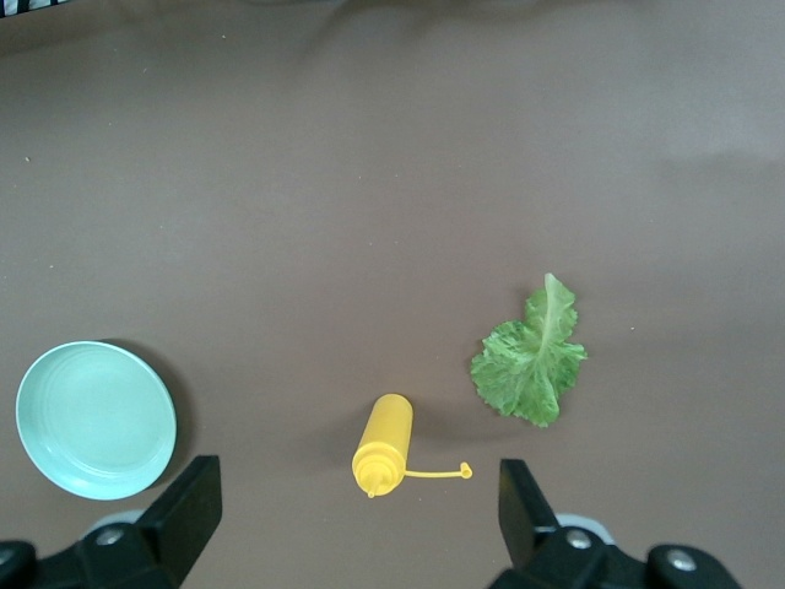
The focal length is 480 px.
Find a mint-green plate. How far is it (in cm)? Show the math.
Pixel: (96, 423)
Edges: (17, 420), (174, 420)
Apparent size = 174 − 17 = 157 px
True size ≈ 19.5 cm
Depth = focal length × true size ÷ apparent size = 480 × 19.5 ÷ 157 = 59.6 cm
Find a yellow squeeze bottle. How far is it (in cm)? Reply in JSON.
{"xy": [383, 450], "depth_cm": 41.7}
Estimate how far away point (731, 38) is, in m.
0.478
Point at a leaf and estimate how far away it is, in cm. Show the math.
Pixel: (528, 365)
Edges: (492, 407), (575, 322)
Apparent size = √((575 − 492)² + (407 − 322)²) = 119 px
True size ≈ 13.3 cm
Depth = focal length × true size ÷ apparent size = 480 × 13.3 ÷ 119 = 53.6 cm
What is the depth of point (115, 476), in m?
0.584
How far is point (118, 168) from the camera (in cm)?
54.2
